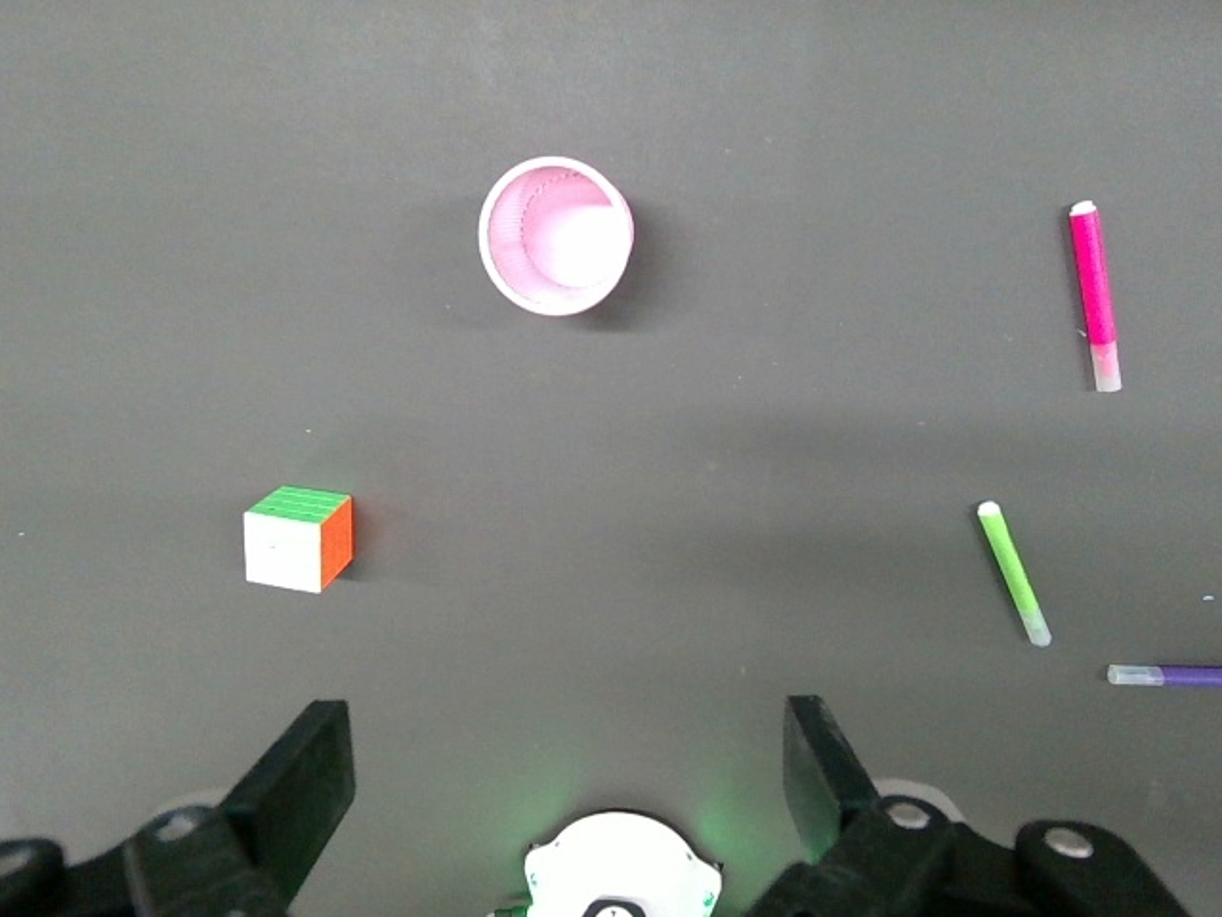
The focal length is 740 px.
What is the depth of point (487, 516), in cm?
60.8
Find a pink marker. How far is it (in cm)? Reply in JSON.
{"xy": [1083, 214], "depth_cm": 48.5}
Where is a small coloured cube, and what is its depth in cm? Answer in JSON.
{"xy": [298, 530], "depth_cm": 56.2}
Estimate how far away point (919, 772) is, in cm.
65.1
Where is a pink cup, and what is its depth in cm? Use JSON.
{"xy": [554, 218], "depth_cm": 51.5}
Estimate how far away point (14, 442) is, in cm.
62.6
